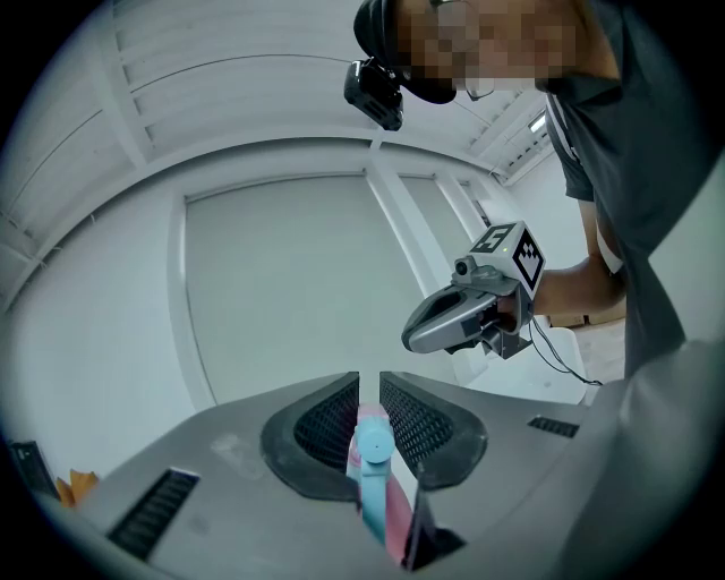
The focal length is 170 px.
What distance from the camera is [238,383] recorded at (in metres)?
0.757

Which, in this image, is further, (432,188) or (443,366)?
(432,188)

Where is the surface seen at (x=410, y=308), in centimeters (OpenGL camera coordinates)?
(33.3, -13.1, -122.3)

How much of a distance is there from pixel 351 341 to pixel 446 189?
2.000 m

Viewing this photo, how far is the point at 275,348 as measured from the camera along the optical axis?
88.0 cm

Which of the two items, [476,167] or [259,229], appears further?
[476,167]

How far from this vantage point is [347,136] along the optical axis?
113.3 centimetres

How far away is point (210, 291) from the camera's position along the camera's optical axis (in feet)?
2.697

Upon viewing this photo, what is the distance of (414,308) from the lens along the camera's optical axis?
1.233 metres

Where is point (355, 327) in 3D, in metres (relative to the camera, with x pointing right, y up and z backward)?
(-0.063, -0.234, -1.061)

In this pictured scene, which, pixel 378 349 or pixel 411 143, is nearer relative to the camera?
pixel 378 349

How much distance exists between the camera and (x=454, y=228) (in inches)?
66.03

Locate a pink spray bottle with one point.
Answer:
[373,453]

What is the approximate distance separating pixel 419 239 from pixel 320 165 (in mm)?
1018

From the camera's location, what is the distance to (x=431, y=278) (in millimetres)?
1209

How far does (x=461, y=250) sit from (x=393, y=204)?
88.9cm

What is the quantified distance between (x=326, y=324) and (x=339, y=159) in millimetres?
1329

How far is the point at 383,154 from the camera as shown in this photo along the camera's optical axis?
1.360m
